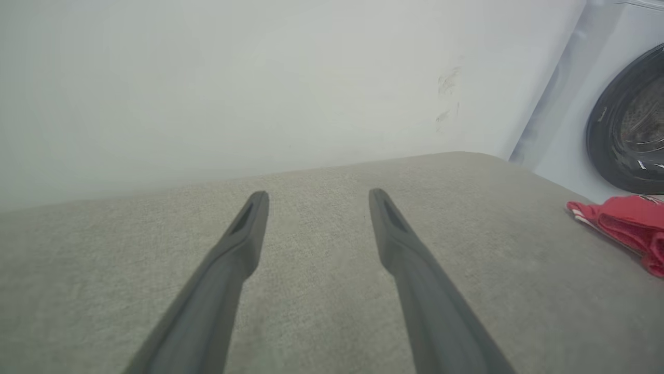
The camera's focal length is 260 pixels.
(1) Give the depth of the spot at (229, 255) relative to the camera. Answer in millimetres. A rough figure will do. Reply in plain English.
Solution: The spot at (229, 255) sits about 74 mm away.
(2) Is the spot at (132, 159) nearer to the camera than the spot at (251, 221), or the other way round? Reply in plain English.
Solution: That would be the spot at (251, 221).
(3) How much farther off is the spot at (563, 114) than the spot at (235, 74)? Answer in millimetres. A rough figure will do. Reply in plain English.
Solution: by 346 mm
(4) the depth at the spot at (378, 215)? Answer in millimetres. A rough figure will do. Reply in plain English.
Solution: Roughly 89 mm from the viewpoint.
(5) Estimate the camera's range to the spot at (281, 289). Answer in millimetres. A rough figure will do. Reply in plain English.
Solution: That's 173 mm.
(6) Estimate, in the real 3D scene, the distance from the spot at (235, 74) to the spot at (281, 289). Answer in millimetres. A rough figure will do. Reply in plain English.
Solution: roughly 348 mm
